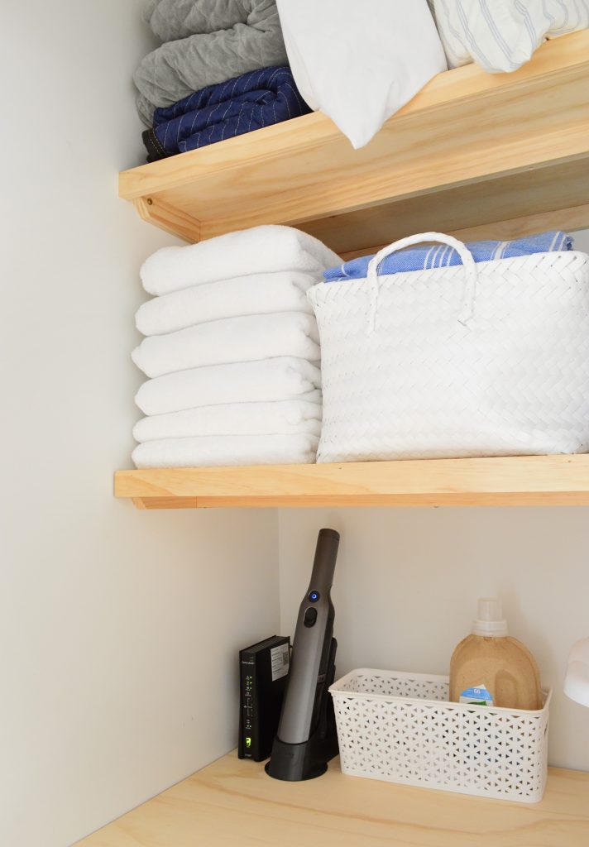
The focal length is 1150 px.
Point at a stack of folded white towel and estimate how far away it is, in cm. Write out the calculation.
Location: (231, 351)
Opposite edges: (207, 465), (256, 227)
Size in pixels = √((256 − 207)² + (465 − 227)²) = 243 px
True size ≈ 35.9 cm
Distance = focal length × true size ÷ size in pixels = 1150 × 35.9 ÷ 243 = 169.9 cm
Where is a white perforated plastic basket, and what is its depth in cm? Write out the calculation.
Location: (438, 738)
Opposite edges: (335, 709), (547, 765)
Size in pixels = √((547 − 335)² + (765 − 709)²) = 219 px
True size ≈ 34.5 cm
Distance = focal length × true size ÷ size in pixels = 1150 × 34.5 ÷ 219 = 181.2 cm
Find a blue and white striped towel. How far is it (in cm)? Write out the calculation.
Location: (451, 255)
Opposite edges: (323, 274), (571, 238)
Size in pixels = √((571 − 323)² + (274 − 238)²) = 251 px
True size ≈ 34.0 cm
Distance = focal length × true size ÷ size in pixels = 1150 × 34.0 ÷ 251 = 155.8 cm
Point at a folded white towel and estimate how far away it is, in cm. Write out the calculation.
Location: (236, 258)
Opposite edges: (141, 272), (331, 250)
Size in pixels = √((331 − 141)² + (272 − 250)²) = 191 px
True size ≈ 28.7 cm
Distance = focal length × true size ÷ size in pixels = 1150 × 28.7 ÷ 191 = 172.8 cm
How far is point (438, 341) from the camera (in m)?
1.53
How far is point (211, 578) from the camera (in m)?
1.96
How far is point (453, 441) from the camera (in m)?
1.51
